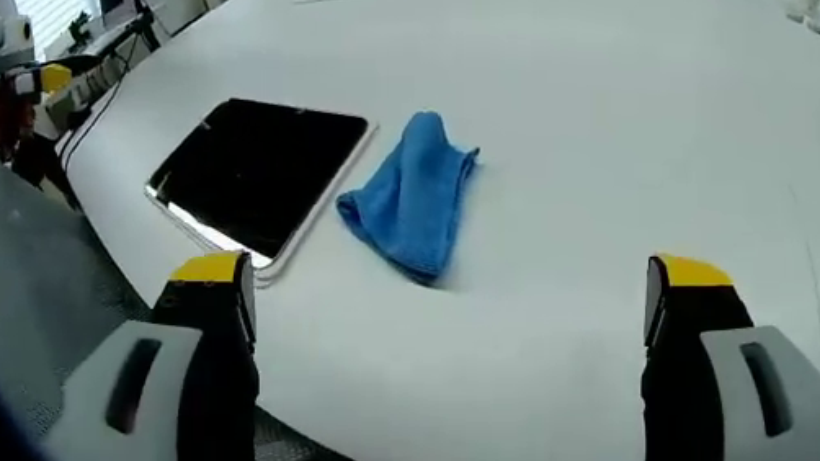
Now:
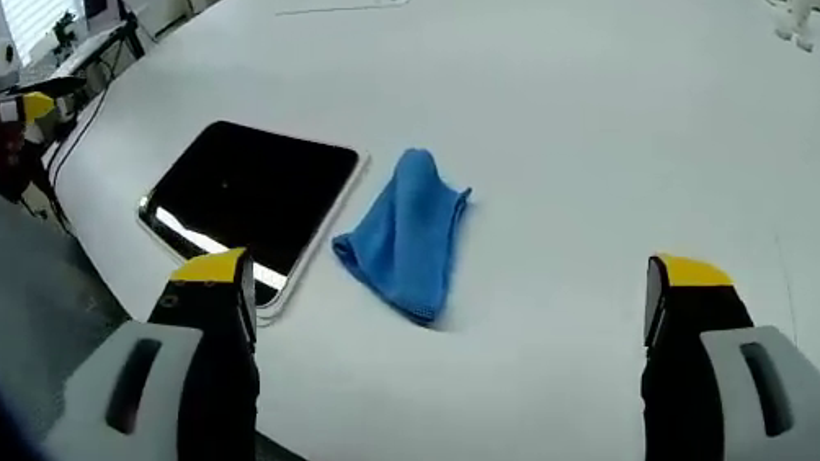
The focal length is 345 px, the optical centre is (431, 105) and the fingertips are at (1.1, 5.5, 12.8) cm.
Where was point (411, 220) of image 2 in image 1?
[416, 177]
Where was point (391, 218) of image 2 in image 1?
[397, 175]
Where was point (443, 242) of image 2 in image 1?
[449, 199]
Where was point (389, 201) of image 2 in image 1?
[396, 161]
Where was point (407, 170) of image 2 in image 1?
[415, 131]
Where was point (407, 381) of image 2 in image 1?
[407, 345]
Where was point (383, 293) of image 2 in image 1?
[385, 250]
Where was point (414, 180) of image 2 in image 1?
[421, 140]
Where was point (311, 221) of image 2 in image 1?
[316, 186]
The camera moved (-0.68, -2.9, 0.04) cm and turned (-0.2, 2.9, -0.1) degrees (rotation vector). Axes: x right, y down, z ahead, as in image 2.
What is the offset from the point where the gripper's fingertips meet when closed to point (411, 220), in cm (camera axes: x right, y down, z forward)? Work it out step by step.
Same point in image 1: (416, 177)
Lens distortion: too large to triangulate
Depth ~ 20.8 cm
Right of the camera ~ -1.3 cm
Down from the camera ~ 7.3 cm
Offset = (right, down, depth) - fingertips = (-1.3, 7.3, 20.8) - (1.1, 5.5, 12.8) = (-2.4, 1.8, 8.0) cm
If I closed now, would that point be between the fingertips? no
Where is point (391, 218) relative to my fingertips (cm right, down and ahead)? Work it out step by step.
Same point in image 1: (397, 175)
Lens distortion: too large to triangulate
Depth ~ 22.0 cm
Right of the camera ~ -2.7 cm
Down from the camera ~ 7.5 cm
Offset = (right, down, depth) - fingertips = (-2.7, 7.5, 22.0) - (1.1, 5.5, 12.8) = (-3.8, 2.0, 9.2) cm
If I closed now, would that point be between the fingertips? no
